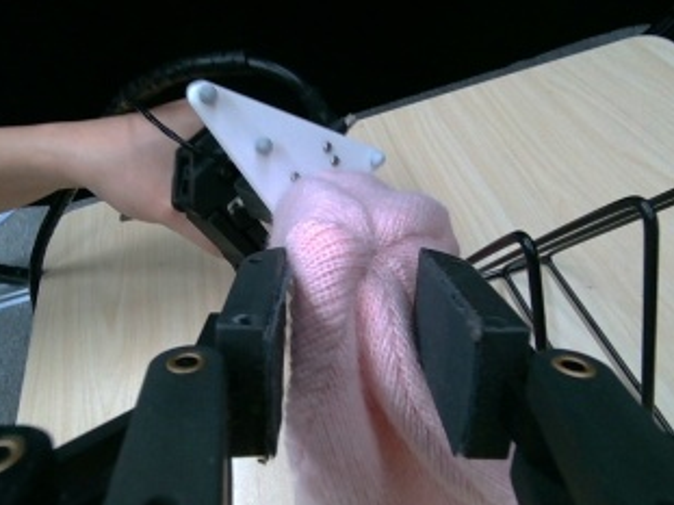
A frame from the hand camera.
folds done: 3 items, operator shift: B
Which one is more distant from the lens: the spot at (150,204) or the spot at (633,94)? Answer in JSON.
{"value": "spot at (633,94)"}

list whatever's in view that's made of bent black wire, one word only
Rack

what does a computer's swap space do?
It uses disk space to hold memory pages when RAM runs short.

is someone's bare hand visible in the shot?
Yes, on the left

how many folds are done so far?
3 items

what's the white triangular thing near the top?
It's a flat white plate with small round grey dots, attached to a black device.

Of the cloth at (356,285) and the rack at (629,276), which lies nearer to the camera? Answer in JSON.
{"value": "cloth"}

